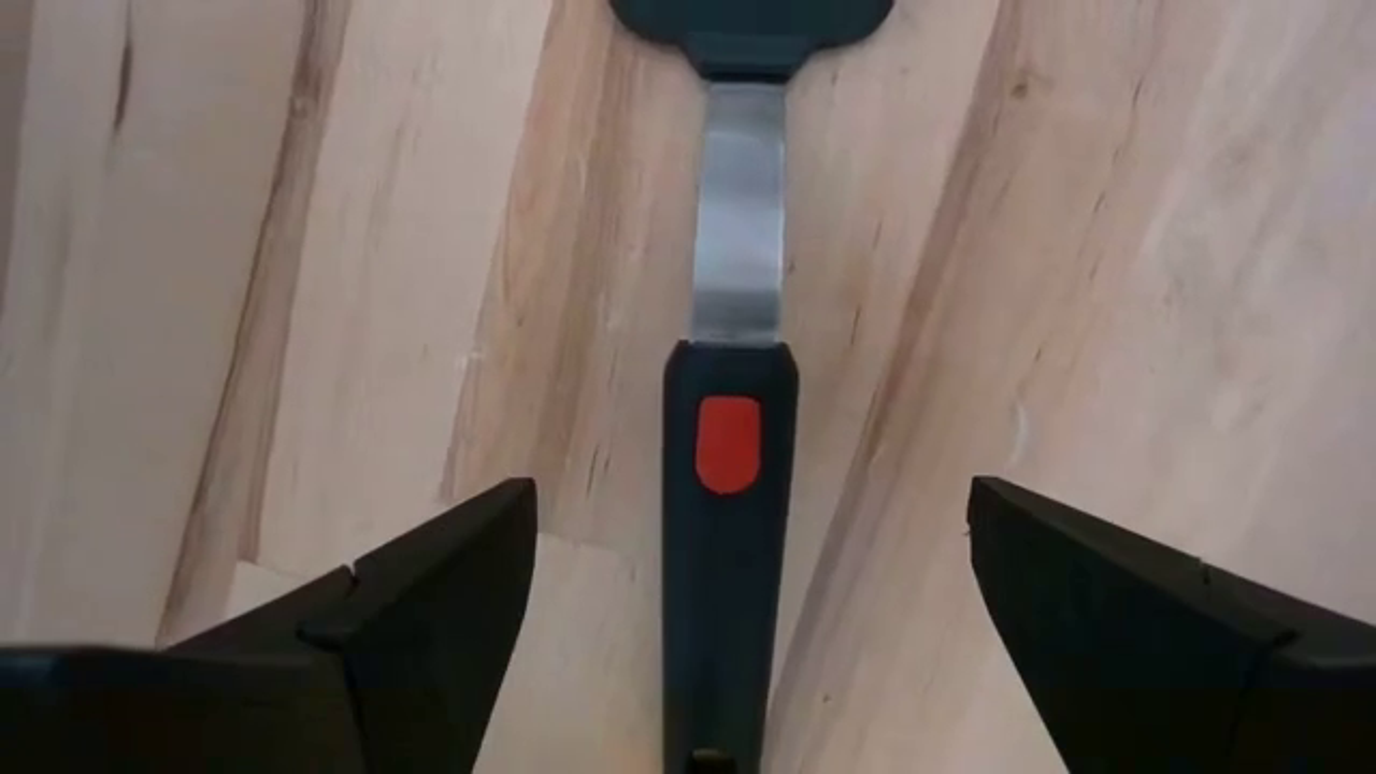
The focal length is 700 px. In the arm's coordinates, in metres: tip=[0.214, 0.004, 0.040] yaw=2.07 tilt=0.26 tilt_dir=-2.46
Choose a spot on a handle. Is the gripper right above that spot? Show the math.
Handle: pixel (727, 383)
Going straight down, the gripper lands at: (753, 481)
Offset right in the image ≈ -0.004 m
Offset up in the image ≈ 0.019 m
Image right, in the arm's axes = (cos(yaw), sin(yaw)) = (cos(2.07), sin(2.07)) = (-0.479, 0.878)
Image up, in the arm's axes = (-sin(yaw), cos(yaw)) = (-0.878, -0.479)
Move = offset right × image right + offset up × image up = -0.004 × (-0.479, 0.878) + 0.019 × (-0.878, -0.479) = (-0.015, -0.013) m
Target = tip + move = (0.214, 0.004) + (-0.015, -0.013) = (0.199, -0.009) m
Distance to move = √((-0.015)² + (-0.013)²) = 0.01985 m
Lined up (within 0.02 m)? 0.01985 < 0.02, so yes
